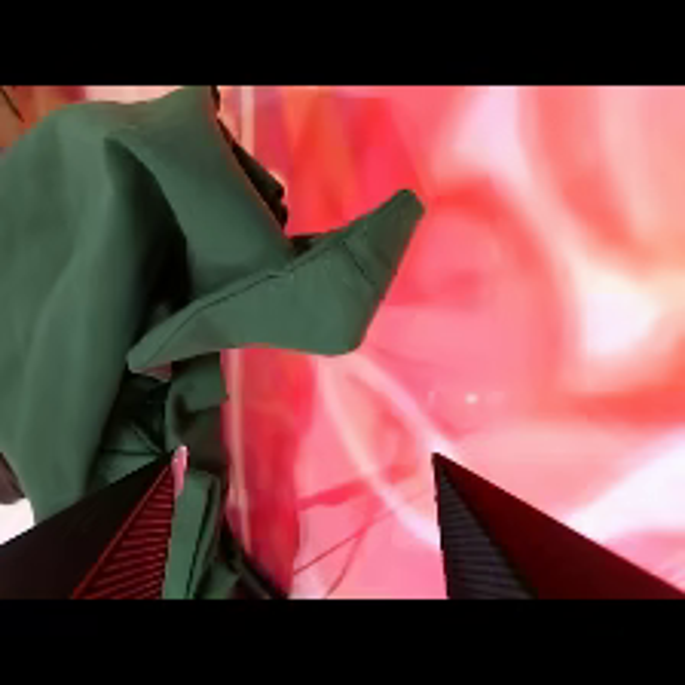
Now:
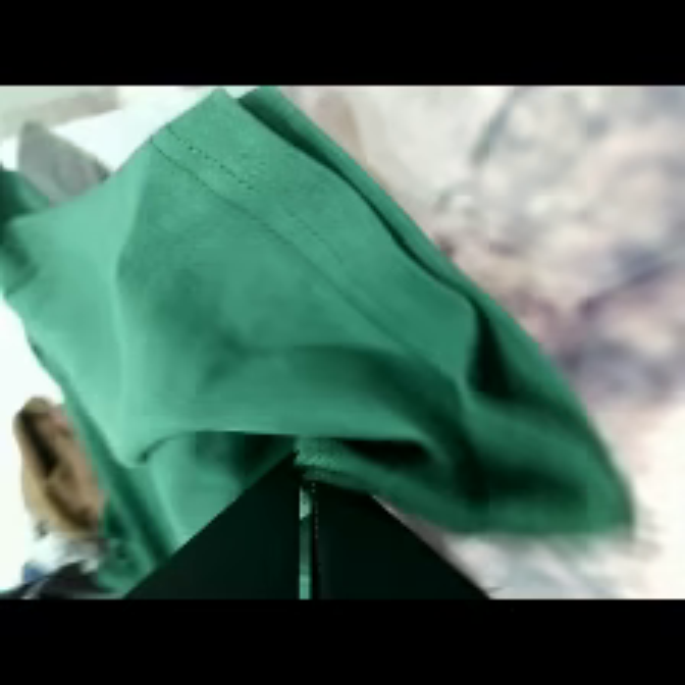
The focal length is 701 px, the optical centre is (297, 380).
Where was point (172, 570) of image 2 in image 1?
on the gripper
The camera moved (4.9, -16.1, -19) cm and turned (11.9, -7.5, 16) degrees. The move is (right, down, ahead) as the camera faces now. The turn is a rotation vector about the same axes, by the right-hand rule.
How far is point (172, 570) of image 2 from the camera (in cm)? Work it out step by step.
Same point in image 1: it moves with the camera, so can't triangulate
Depth ≈ 14.7 cm
